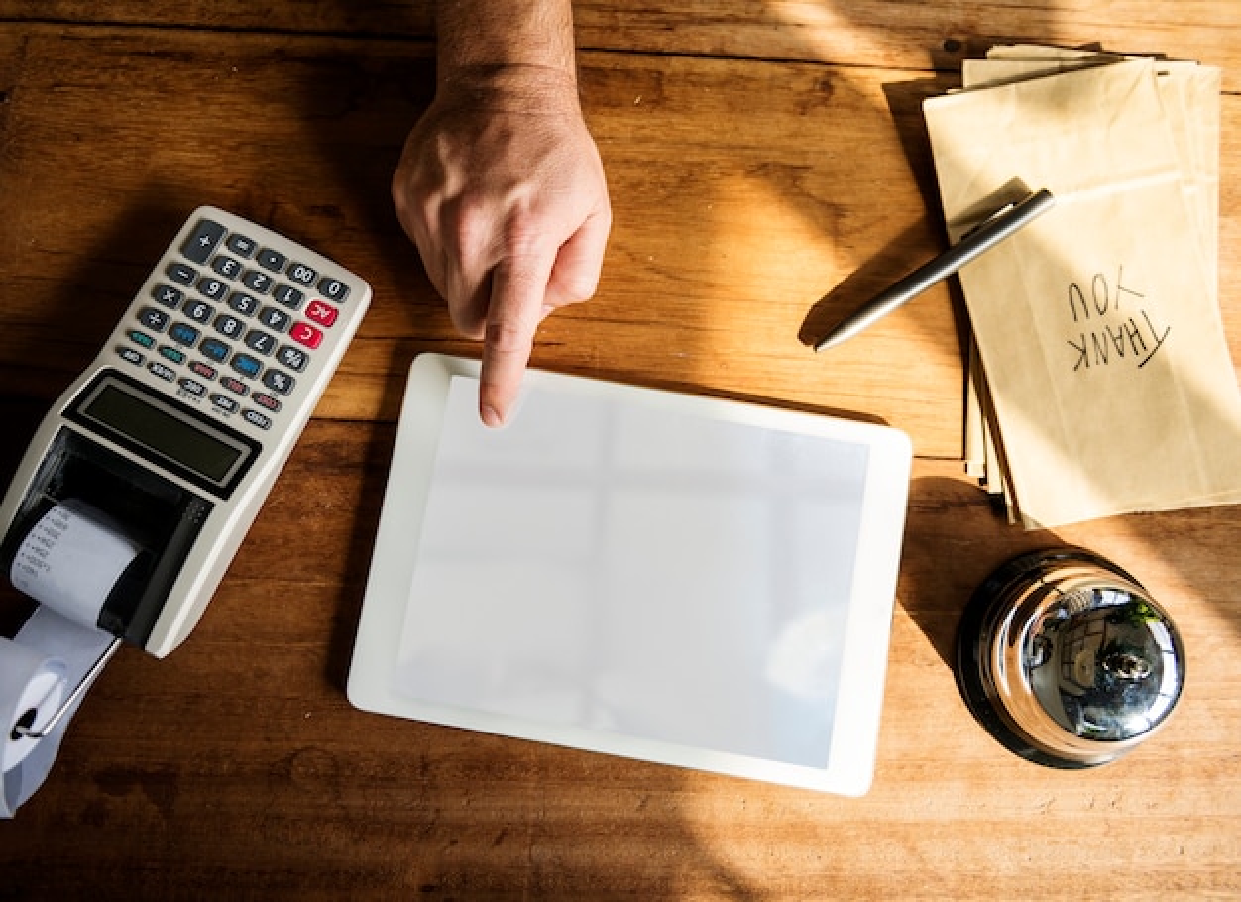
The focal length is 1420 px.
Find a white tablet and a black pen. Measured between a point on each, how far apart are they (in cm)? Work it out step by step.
White tablet: at (639, 577), depth ≈ 65.3 cm
Black pen: at (942, 266), depth ≈ 65.7 cm
Offset in the image plane ≈ 20.1 cm
Depth offset = 65.7 - 65.3 = 0.4 cm
Distance = sqrt(offset in the image plane^2 + depth offset^2) = sqrt(20.1^2 + 0.4^2) = 20.1 cm
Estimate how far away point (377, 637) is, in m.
0.652
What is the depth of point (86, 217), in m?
0.673
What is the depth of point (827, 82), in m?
0.685
